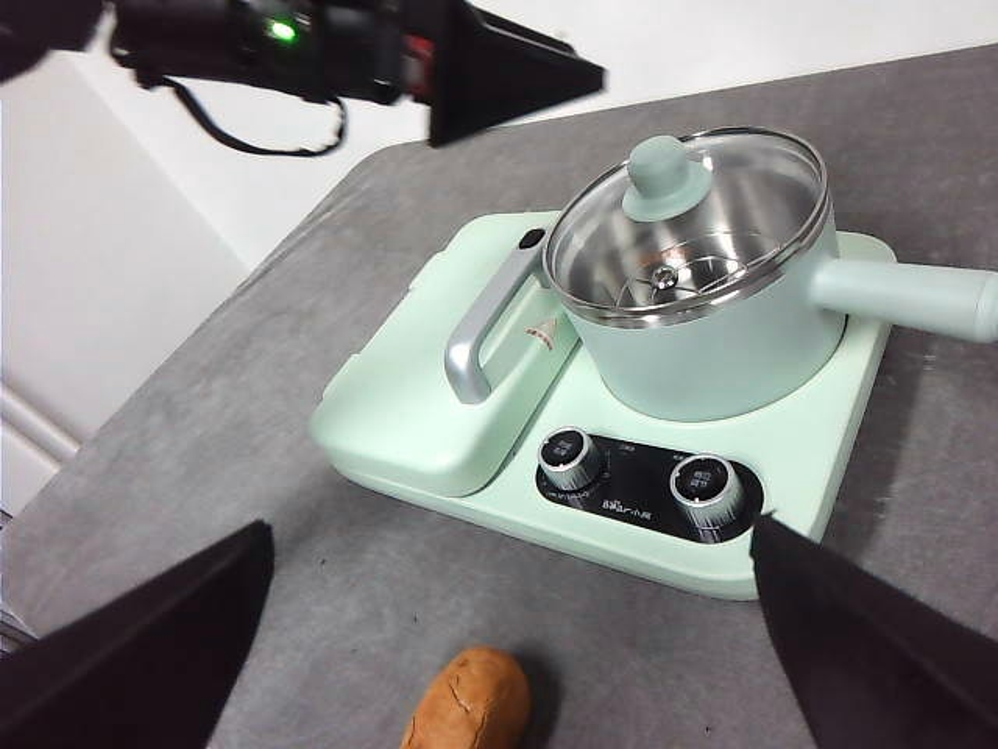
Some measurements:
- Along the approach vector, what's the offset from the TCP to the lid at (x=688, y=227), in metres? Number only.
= 0.287
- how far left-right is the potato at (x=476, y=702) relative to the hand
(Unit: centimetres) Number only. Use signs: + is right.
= -1.8
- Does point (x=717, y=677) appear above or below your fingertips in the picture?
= Below.
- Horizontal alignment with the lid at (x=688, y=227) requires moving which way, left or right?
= right
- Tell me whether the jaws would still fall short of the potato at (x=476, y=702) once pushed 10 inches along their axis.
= No.
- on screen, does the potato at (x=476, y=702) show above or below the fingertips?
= Below.
